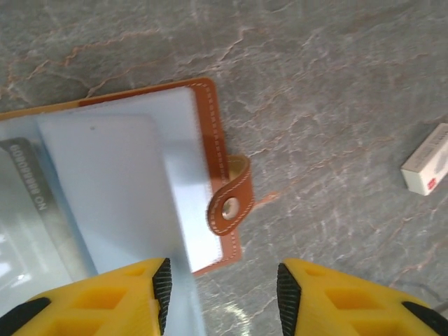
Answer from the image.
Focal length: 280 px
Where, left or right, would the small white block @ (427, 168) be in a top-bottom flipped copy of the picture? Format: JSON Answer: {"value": "right"}
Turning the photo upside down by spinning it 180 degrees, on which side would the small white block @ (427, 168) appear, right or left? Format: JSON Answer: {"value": "left"}
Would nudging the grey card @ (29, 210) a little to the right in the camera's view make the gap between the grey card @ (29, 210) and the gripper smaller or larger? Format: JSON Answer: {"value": "smaller"}
